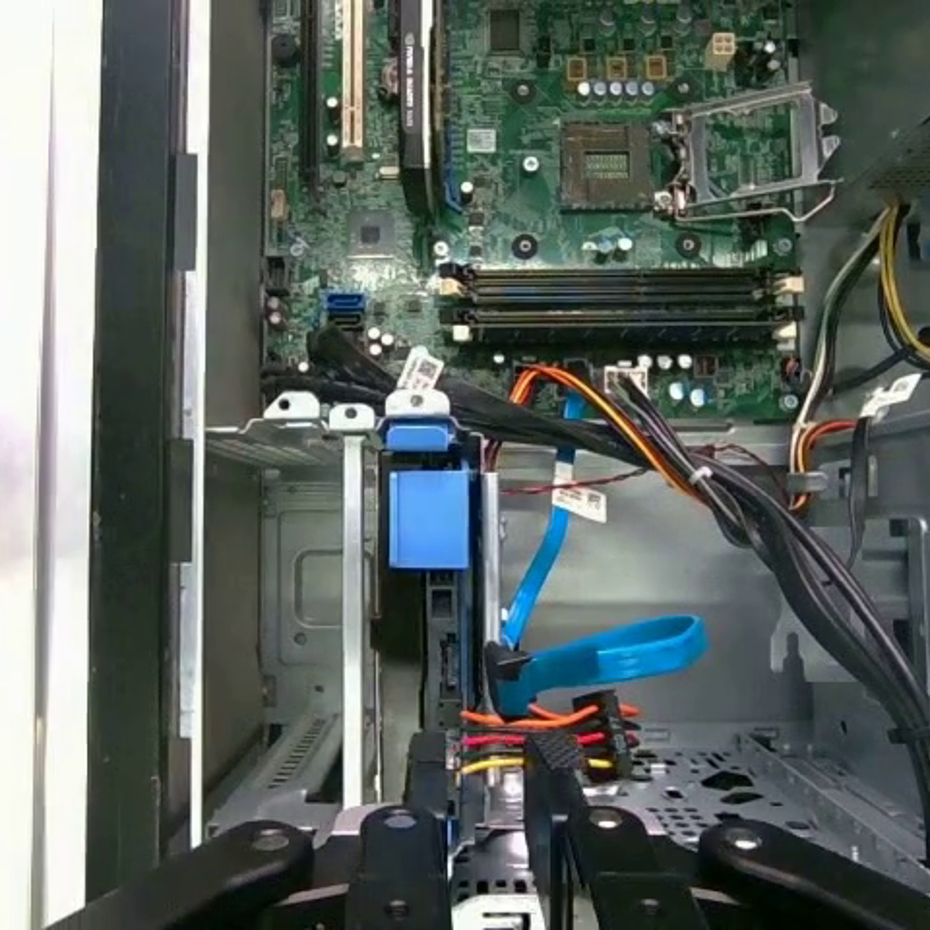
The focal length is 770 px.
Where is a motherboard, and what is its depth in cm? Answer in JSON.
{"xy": [514, 183], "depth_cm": 35.6}
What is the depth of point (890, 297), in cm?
32.3
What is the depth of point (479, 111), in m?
0.359
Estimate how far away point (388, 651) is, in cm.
21.0
